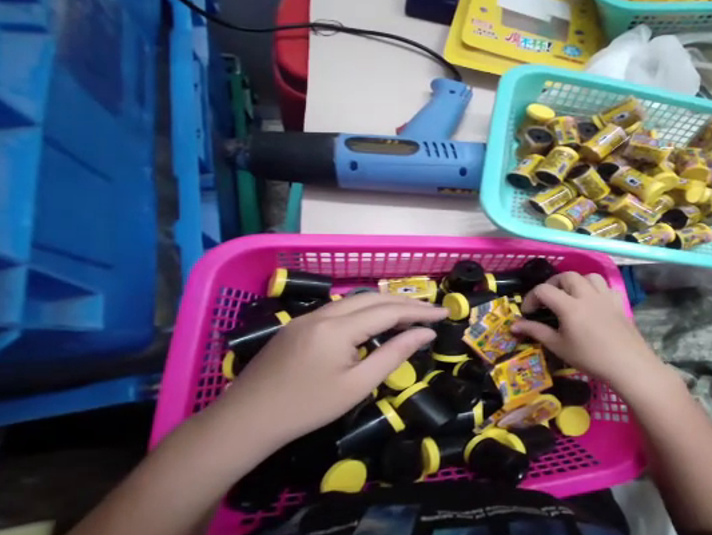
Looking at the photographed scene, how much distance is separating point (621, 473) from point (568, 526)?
14.1 centimetres

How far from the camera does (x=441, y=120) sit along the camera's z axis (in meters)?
0.429

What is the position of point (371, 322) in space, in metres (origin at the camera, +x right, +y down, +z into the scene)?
(0.011, 0.039, 0.245)

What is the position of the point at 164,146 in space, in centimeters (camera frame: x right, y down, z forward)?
(-17.2, -15.7, 47.9)

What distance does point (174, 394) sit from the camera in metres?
0.331

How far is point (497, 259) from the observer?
0.380m

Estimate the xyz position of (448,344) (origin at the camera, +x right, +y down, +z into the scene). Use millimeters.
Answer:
(81, 90, 372)

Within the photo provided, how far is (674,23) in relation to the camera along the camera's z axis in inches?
14.88

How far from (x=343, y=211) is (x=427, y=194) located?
8.8cm

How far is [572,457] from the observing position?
32.7 centimetres

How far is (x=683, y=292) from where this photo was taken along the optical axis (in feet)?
1.829

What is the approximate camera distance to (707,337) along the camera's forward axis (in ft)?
1.606

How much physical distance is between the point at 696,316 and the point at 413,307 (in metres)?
0.560

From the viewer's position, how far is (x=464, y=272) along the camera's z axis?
0.370 m

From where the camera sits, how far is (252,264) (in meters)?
0.384

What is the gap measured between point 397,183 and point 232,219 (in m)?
0.360
